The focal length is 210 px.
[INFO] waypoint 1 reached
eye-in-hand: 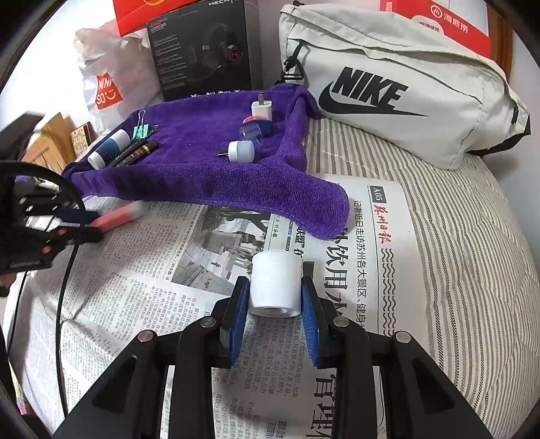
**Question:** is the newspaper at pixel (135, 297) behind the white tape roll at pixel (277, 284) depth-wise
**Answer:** yes

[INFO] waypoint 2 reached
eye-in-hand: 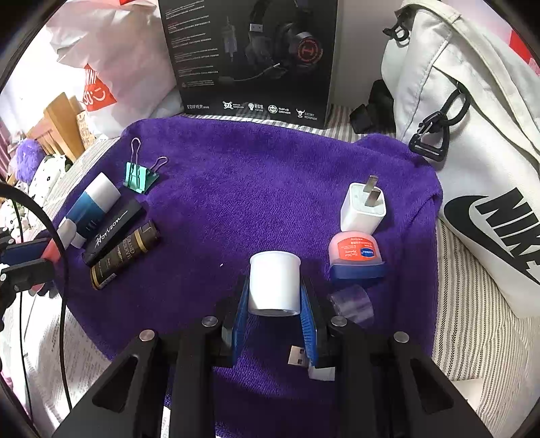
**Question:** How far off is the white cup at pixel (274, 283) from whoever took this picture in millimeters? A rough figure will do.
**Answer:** 101 millimetres

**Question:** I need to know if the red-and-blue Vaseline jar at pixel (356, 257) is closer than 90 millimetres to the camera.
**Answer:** no

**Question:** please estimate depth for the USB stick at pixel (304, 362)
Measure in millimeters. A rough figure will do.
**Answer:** 92 millimetres

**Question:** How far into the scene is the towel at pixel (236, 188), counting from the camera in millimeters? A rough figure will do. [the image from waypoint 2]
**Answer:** 171 millimetres

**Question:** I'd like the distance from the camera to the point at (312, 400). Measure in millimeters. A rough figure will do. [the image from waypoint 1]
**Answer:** 79 millimetres

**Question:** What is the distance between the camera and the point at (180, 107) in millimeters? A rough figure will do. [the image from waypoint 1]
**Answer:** 292 millimetres

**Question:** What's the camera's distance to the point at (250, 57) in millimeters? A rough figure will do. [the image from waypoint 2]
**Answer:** 168 millimetres

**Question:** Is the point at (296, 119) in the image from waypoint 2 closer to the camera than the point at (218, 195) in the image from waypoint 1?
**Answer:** no

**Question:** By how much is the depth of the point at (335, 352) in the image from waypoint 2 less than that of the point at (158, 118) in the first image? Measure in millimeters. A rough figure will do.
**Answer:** 235 millimetres

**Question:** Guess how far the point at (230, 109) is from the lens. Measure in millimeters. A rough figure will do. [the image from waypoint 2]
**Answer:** 239 millimetres

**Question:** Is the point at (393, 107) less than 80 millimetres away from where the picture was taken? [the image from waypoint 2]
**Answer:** no

